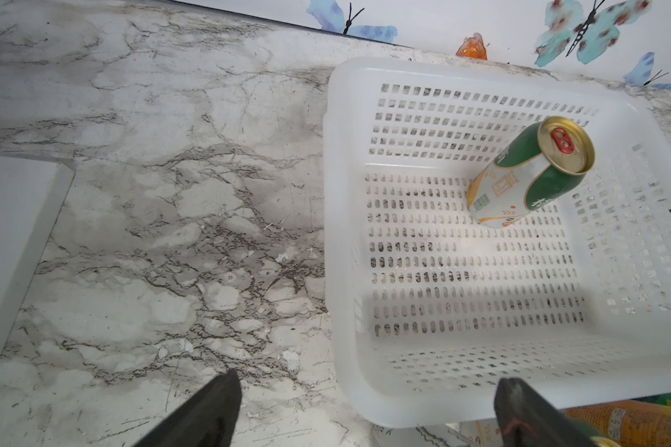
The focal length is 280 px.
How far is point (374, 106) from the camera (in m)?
0.264
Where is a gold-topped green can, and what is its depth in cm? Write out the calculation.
Pixel: (543, 164)
Opposite edges: (510, 142), (547, 203)
Apparent size = sqrt((547 - 510)^2 + (203 - 142)^2) = 71 px
Physical size: about 6.1 cm
Distance from the camera = focal length * physical size / apparent size = 280 * 6.1 / 71 = 24.1 cm
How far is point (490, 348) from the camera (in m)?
0.262
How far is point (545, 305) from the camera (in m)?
0.307
